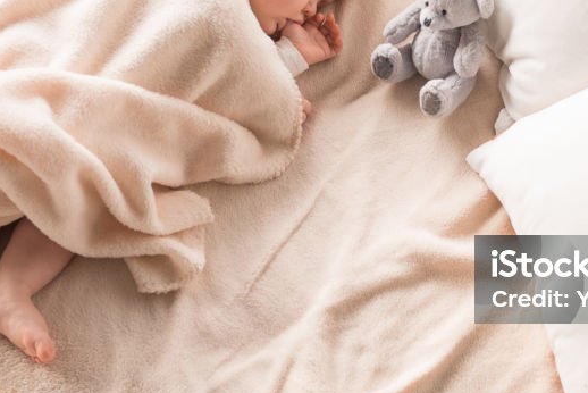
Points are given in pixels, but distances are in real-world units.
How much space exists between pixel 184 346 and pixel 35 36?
1.39 feet

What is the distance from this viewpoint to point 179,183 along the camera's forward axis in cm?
122

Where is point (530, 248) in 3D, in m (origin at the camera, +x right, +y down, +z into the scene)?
(0.28, 0.06, 1.11)

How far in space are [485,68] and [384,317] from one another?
1.35 feet

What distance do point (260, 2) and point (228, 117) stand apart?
0.20 meters

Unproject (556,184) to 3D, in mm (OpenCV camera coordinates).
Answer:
(300, -13, 1061)

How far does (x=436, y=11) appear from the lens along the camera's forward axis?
1241 mm

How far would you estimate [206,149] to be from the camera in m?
1.23

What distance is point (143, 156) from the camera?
3.78 ft

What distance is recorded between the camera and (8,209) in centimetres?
110

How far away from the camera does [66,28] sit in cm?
119

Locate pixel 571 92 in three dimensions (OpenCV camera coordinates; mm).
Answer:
(357, -133, 1190)

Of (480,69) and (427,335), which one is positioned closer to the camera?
(427,335)

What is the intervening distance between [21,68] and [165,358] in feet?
1.23

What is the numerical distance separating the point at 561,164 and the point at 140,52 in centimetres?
52

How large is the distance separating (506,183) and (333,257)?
0.77 ft

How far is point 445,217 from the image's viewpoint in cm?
119

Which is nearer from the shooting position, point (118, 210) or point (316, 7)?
point (118, 210)

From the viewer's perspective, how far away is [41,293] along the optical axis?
1139 millimetres

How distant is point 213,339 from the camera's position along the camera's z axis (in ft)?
3.71

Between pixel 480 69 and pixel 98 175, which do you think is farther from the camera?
pixel 480 69
